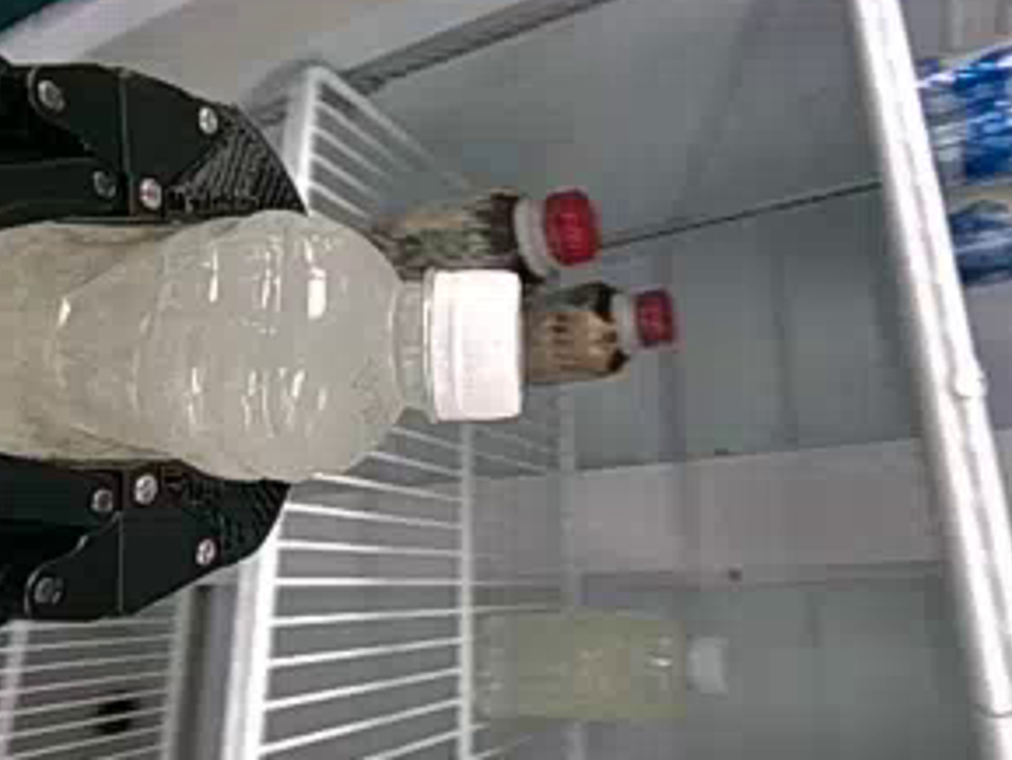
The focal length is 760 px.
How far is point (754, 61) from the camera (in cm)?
43.9
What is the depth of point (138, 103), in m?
0.132
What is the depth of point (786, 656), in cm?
55.0
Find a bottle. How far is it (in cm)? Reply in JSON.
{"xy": [225, 344], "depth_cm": 13.5}
